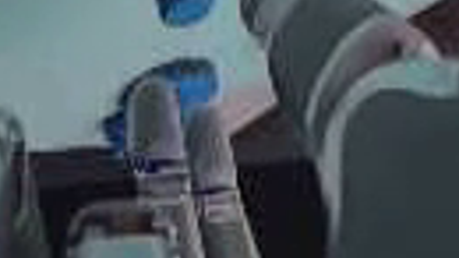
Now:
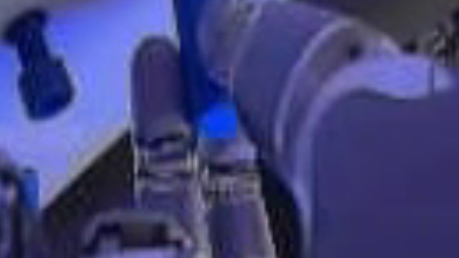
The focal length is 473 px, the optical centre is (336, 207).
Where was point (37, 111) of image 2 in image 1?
out of view
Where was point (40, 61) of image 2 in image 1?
out of view
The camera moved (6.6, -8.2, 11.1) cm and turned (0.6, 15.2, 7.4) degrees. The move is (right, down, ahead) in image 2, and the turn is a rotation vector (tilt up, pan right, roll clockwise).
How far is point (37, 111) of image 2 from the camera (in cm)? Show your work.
Same point in image 1: out of view, so can't triangulate
Depth ~ 10.2 cm
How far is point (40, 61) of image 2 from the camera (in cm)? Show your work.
Same point in image 1: out of view, so can't triangulate
Depth ~ 10.1 cm
